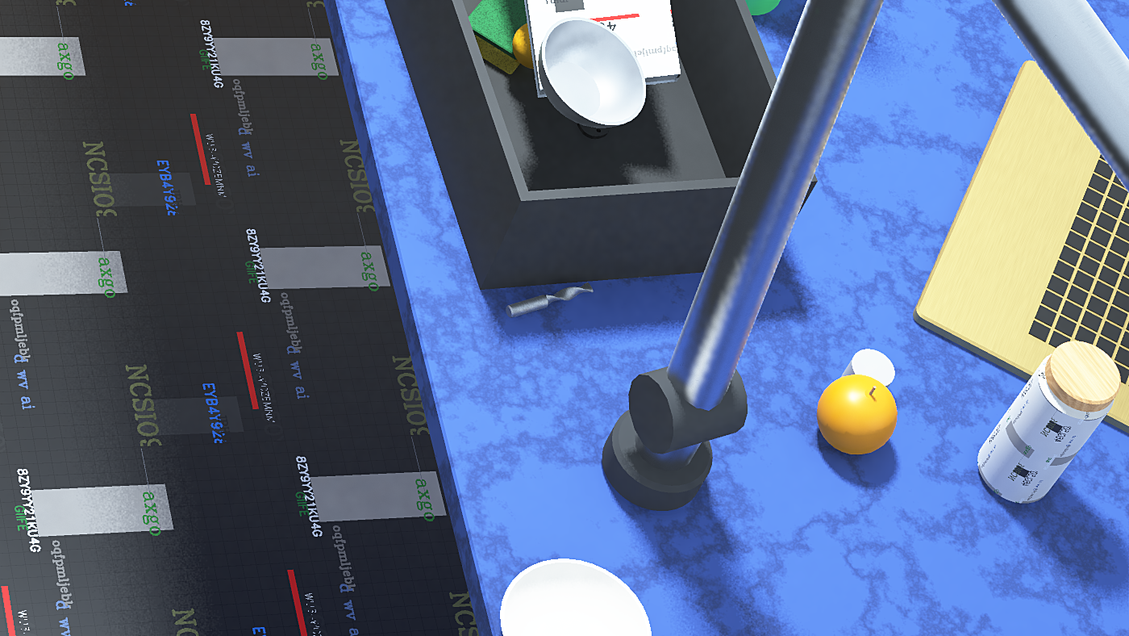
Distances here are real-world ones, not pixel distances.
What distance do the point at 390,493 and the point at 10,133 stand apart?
0.609 metres

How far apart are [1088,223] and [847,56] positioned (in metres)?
0.698

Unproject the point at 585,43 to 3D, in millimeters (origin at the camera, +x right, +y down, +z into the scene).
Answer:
(17, -225, 2697)

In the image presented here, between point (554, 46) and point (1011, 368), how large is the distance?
1.542 ft

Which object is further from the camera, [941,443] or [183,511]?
[183,511]

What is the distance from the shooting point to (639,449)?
8.374 feet

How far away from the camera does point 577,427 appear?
2.596m

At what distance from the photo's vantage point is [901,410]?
8.866ft

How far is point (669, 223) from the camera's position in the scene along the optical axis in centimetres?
264.7

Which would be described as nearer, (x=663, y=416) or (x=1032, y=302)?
(x=663, y=416)

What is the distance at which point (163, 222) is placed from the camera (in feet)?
12.226

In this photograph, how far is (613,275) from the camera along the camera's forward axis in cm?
268.9

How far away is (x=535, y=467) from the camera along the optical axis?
2.562 meters

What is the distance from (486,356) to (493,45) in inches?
11.98

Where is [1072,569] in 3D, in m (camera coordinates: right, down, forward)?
(0.411, 0.203, 2.659)

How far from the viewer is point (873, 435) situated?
2621 millimetres
